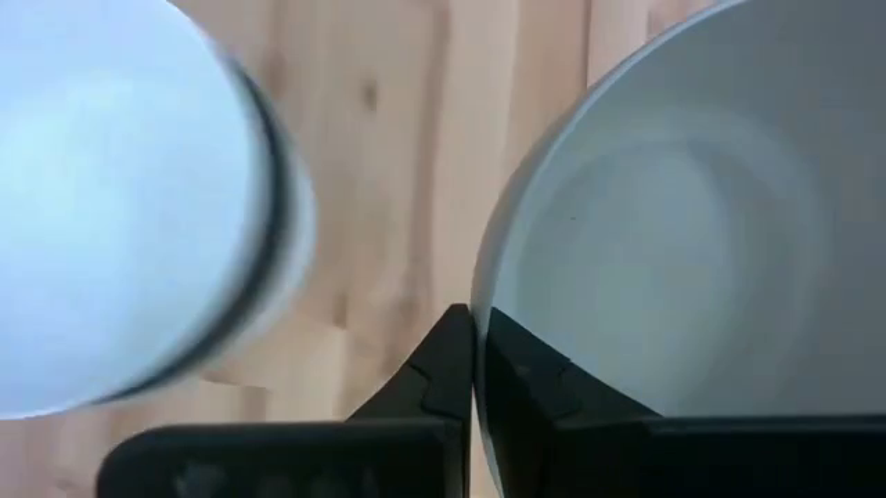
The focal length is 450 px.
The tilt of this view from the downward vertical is 4 degrees.
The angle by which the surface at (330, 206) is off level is 0 degrees.
